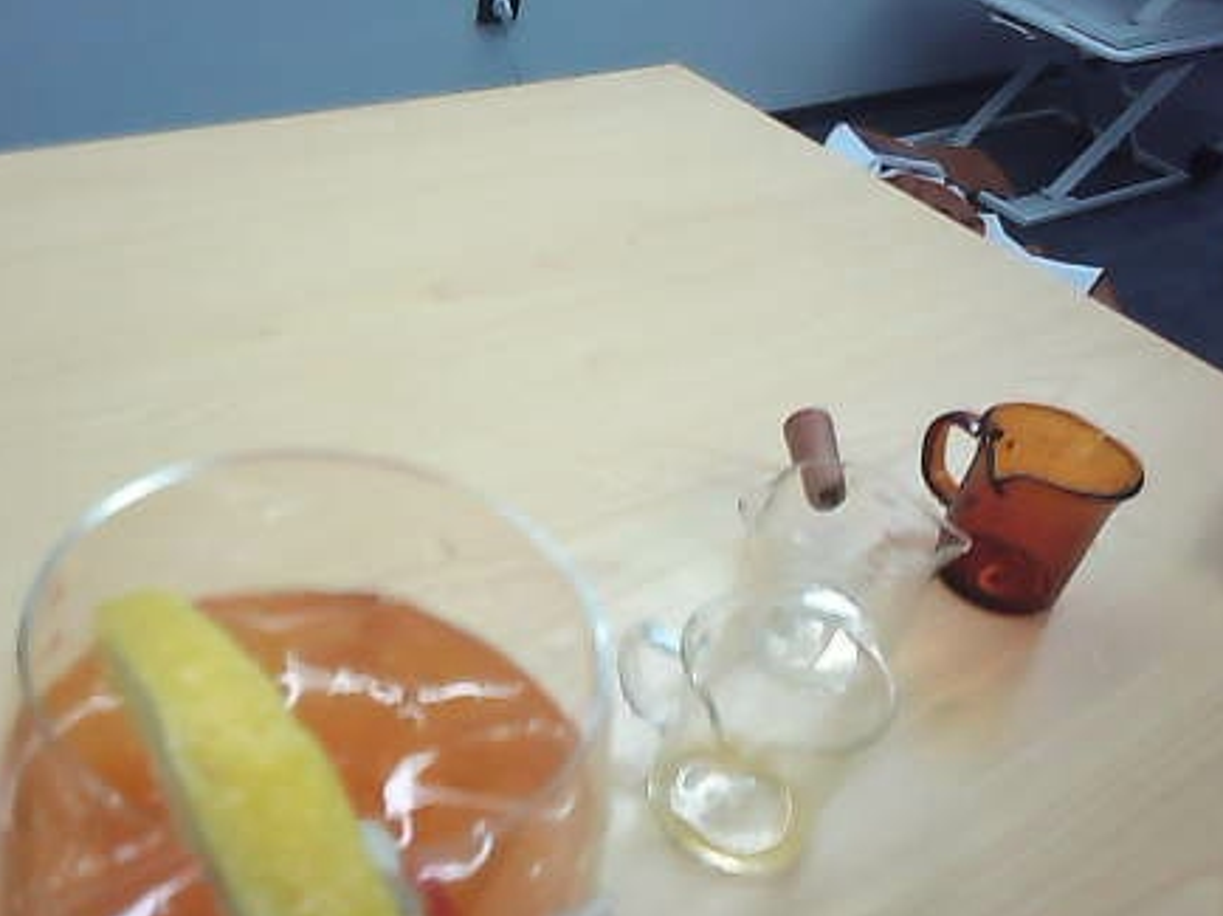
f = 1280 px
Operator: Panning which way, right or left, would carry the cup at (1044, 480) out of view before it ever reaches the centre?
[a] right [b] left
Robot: [b] left
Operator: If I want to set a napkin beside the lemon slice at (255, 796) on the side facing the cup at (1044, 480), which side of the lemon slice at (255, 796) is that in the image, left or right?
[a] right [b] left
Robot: [a] right
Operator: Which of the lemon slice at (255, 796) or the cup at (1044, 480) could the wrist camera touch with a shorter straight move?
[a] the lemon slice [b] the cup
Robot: [a] the lemon slice
